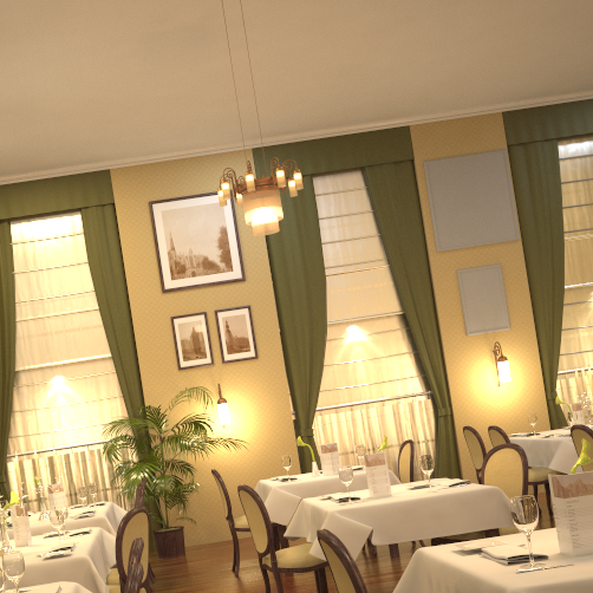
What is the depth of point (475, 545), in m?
3.912
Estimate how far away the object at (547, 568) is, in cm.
336.7
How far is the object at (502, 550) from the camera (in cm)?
382.2
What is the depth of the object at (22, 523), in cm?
683.9
